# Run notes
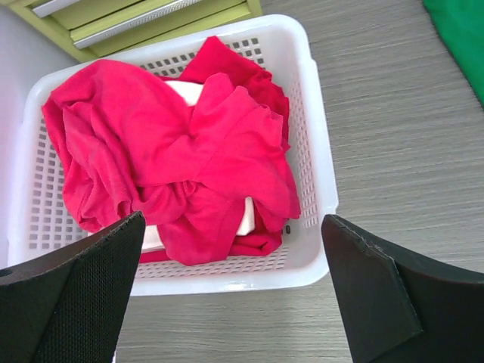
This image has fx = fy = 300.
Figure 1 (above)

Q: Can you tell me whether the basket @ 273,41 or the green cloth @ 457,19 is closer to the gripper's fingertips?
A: the basket
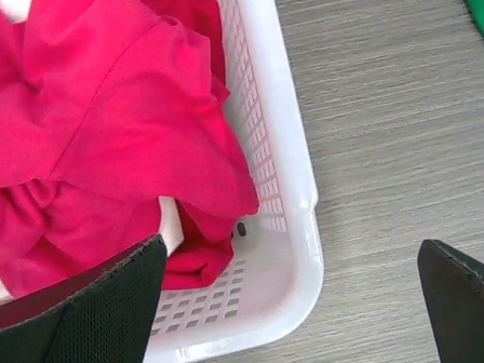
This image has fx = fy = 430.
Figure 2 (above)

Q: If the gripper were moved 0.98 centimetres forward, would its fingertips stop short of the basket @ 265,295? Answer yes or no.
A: yes
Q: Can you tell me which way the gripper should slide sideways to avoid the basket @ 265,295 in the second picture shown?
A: right
